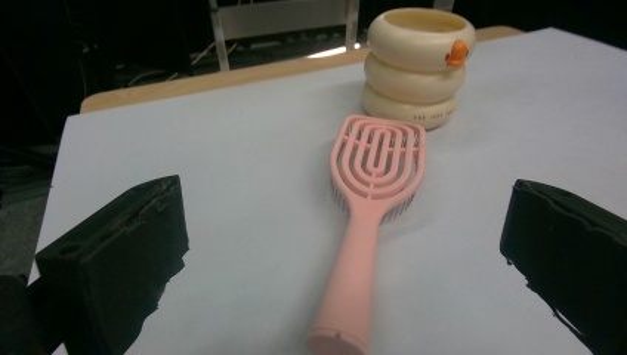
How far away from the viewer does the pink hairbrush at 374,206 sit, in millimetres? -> 227 millimetres
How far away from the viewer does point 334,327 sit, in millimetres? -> 152 millimetres
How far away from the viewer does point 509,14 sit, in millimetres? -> 1055 millimetres
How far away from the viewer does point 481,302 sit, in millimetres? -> 200 millimetres
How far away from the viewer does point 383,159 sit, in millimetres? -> 254 millimetres
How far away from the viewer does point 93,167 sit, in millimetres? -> 294 millimetres
